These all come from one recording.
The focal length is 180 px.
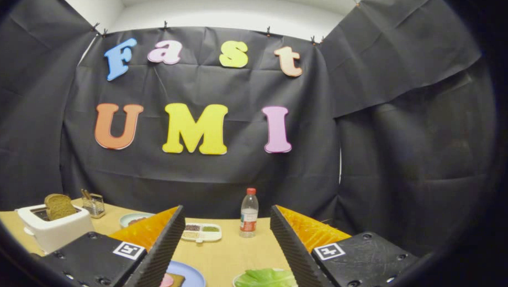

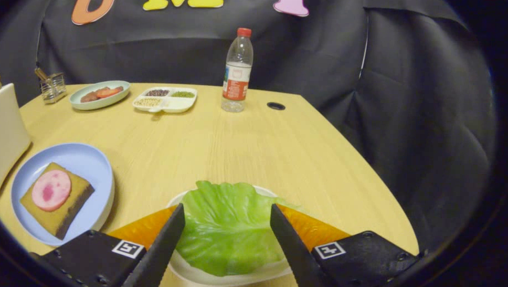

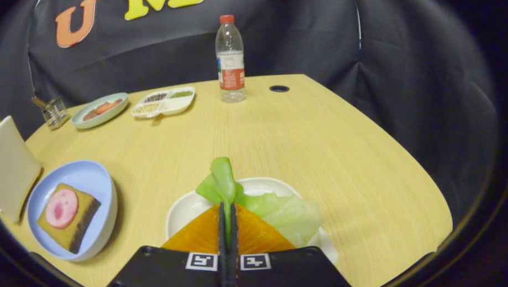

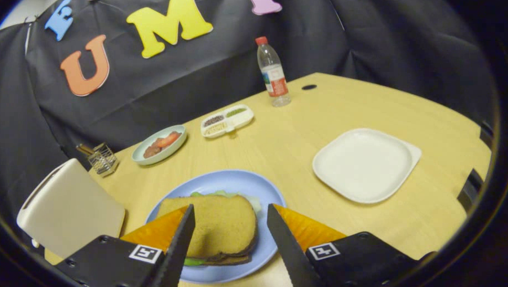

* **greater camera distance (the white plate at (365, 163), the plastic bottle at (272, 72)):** the plastic bottle
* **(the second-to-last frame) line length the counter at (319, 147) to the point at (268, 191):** 13 cm
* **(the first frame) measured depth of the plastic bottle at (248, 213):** 59 cm
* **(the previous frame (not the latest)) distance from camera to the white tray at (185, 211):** 17 cm
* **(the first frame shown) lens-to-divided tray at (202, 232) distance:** 58 cm
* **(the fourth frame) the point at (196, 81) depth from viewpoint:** 71 cm
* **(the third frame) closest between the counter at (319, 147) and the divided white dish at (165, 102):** the counter
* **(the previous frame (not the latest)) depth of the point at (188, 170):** 24 cm
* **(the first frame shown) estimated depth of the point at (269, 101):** 104 cm
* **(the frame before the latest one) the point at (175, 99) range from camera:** 43 cm
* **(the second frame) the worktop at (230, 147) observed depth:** 32 cm
